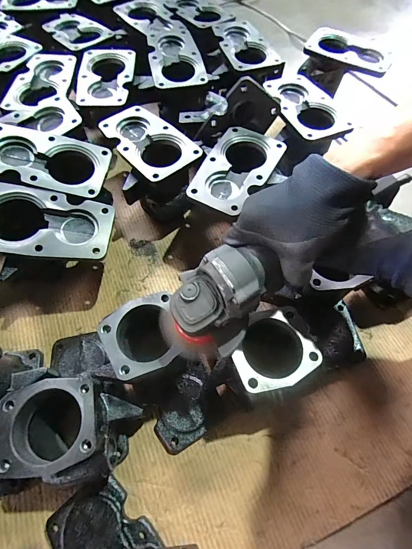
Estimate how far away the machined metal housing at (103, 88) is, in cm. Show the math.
Edges: (77, 77), (133, 77)
Real span ≈ 11.6 cm
Apparent span = 133 - 77 = 56 px
Focal length ≈ 300 px
Depth = focal length × real span / apparent span = 300 × 11.6 / 56 = 62.1 cm
